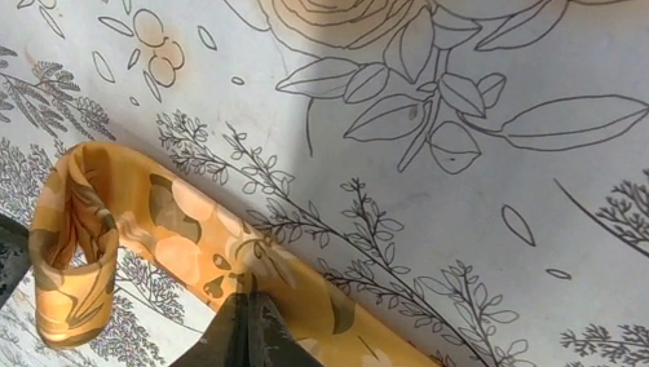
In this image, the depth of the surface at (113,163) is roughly 0.149 meters.
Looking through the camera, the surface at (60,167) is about 0.142 meters away.
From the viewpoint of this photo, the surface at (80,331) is 0.138 meters away.
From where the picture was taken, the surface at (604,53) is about 0.086 meters away.
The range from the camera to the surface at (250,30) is 0.114 meters.
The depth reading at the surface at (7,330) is 0.283 meters.
